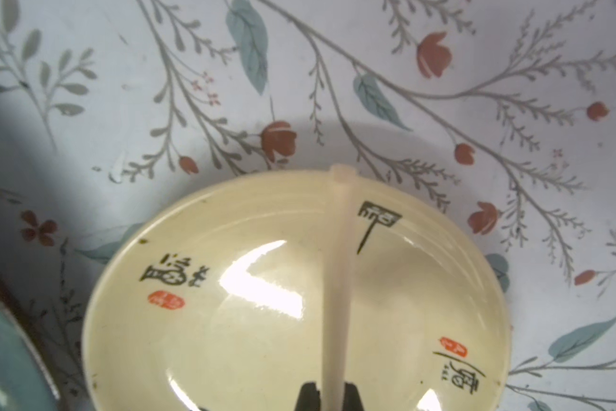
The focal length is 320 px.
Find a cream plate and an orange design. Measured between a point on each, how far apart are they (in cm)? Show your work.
Cream plate: pixel (201, 332), depth ~ 12.2 cm
Orange design: pixel (160, 298), depth ~ 11.0 cm
Gap across the image ~ 1.8 cm
Depth gap = 12.2 - 11.0 = 1.2 cm
Total distance = sqrt(gap across the image**2 + depth gap**2) = sqrt(1.8**2 + 1.2**2) = 2.2 cm
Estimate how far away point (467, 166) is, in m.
0.112
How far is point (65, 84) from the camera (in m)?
0.095
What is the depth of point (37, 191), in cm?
10.5
